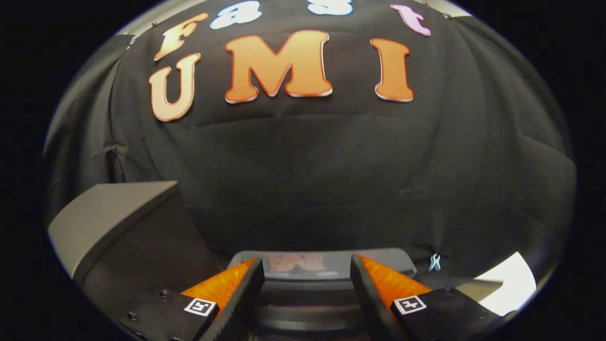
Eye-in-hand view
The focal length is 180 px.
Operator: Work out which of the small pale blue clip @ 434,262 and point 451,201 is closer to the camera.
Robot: point 451,201
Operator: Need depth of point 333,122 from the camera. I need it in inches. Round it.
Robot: ~25 inches
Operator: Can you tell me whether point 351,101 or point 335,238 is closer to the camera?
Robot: point 351,101
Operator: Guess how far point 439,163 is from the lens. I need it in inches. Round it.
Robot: ~26 inches
